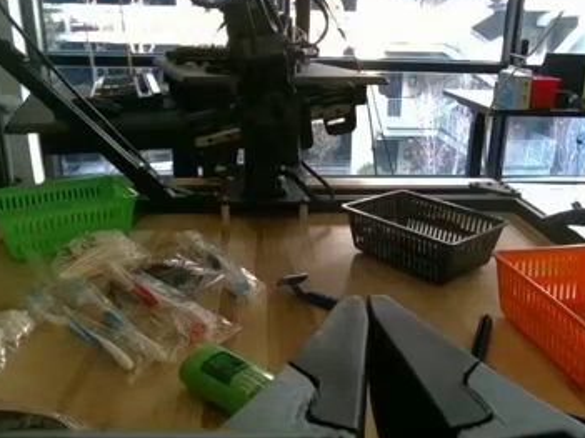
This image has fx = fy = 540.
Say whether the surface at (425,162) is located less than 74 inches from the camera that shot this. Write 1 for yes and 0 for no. 0
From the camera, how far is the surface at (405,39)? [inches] 138.4 inches
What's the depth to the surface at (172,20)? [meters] 3.546 meters
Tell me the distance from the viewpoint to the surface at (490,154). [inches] 140.9 inches
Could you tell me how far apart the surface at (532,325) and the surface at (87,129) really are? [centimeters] 58.1 centimeters
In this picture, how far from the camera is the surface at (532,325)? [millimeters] 442 millimeters
